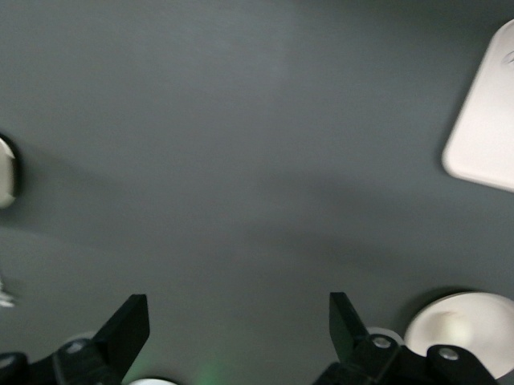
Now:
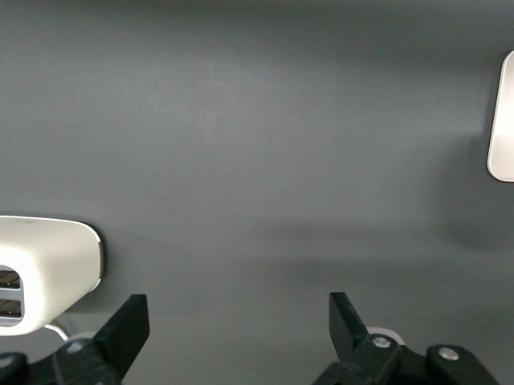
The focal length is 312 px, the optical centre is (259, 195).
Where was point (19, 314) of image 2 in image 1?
out of view
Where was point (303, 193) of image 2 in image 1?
[234, 147]
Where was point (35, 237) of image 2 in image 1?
out of view
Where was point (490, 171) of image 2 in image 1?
[444, 163]
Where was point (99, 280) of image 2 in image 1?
[13, 199]
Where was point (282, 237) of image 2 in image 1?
[205, 190]
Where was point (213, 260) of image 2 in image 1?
[131, 199]
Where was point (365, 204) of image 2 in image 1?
[300, 172]
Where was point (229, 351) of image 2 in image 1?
[139, 291]
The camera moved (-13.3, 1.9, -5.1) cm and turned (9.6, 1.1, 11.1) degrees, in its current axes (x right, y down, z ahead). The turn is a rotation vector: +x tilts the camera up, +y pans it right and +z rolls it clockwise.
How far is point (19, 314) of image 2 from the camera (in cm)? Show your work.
Match in image 1: out of view, so can't triangulate
Depth ≈ 42.7 cm
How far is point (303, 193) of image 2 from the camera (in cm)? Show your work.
Match in image 1: (234, 147)
Lens distortion: small
With the camera's turn undone = (234, 147) rotated by (-9.6, -1.1, -11.1) degrees = (225, 206)
Disparity in x = 225 − 303 = -78 px
Pixels from centre = 225 − 259 = -34 px
Depth = (focal length × move right − pixels from centre × move ahead) / disparity = (312 × (-13.3) − (-34) × (-5.1)) / (-78) = (-4149.6 − 173.4) / (-78) = -4323 / (-78) = 55.4 cm
